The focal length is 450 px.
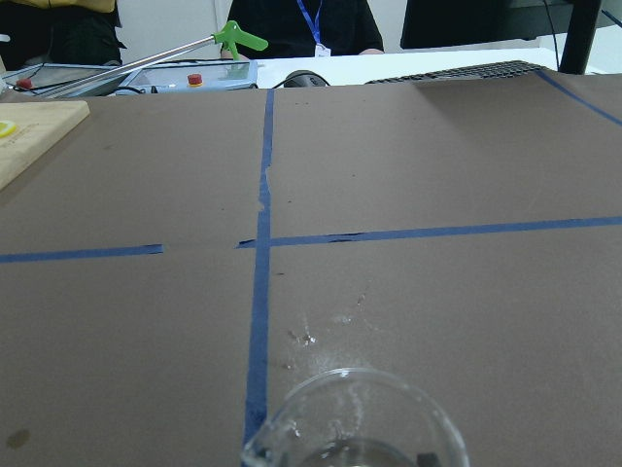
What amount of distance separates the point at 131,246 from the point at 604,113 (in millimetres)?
550

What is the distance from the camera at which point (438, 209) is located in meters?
0.357

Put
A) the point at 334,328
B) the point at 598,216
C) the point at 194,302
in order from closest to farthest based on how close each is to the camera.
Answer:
the point at 334,328, the point at 194,302, the point at 598,216

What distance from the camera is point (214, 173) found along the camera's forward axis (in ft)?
1.391

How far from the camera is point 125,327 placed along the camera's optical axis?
25.5 centimetres

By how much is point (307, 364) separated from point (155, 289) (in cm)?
11.4

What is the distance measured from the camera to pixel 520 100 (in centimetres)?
58.8

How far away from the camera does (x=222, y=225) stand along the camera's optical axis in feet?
1.135

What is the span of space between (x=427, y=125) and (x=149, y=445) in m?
0.437

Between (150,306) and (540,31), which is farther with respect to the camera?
(540,31)

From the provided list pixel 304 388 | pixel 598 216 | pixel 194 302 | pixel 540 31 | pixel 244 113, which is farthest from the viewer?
pixel 540 31

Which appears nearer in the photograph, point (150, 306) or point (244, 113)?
point (150, 306)

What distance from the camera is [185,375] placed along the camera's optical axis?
0.225 metres

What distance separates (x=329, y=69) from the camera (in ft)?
3.819

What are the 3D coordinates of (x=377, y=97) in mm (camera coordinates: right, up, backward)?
(89, 183, -614)

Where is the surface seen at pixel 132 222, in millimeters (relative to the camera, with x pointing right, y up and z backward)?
(-140, 8, -352)

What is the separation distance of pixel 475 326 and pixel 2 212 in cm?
37.3

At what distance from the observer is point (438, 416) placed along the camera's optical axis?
201 mm

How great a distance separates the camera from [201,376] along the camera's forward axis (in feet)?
0.738

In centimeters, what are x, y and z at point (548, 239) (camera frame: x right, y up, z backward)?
(16.8, -0.6, -31.9)

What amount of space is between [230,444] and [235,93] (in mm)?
539

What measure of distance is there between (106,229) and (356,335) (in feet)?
0.705

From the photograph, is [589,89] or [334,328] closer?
[334,328]
